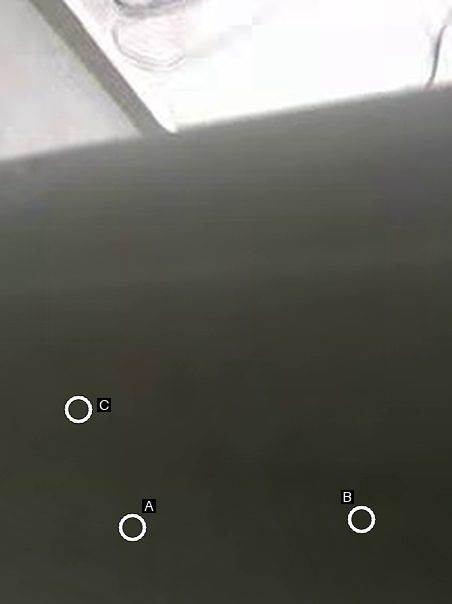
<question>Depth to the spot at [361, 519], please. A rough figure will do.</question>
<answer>It's 66 mm away.</answer>
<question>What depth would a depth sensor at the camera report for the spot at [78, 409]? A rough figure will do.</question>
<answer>The camera is 73 mm from the spot at [78, 409].</answer>
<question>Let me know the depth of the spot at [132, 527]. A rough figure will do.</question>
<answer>69 mm.</answer>
